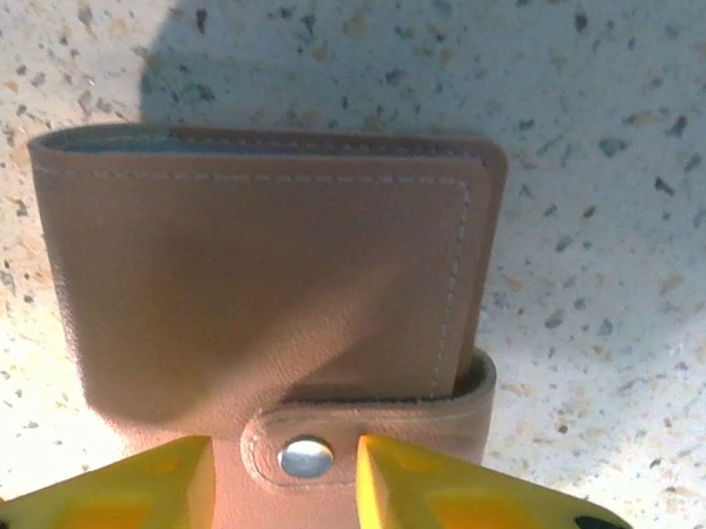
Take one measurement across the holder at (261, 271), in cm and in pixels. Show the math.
Actual size ≈ 7.8 cm
Edge pixels: (73, 351), (493, 368)
Size in pixels = √((493 - 73)² + (368 - 351)²) = 420 px
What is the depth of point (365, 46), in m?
0.088
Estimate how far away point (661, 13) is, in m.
0.081
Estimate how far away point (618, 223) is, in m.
0.095
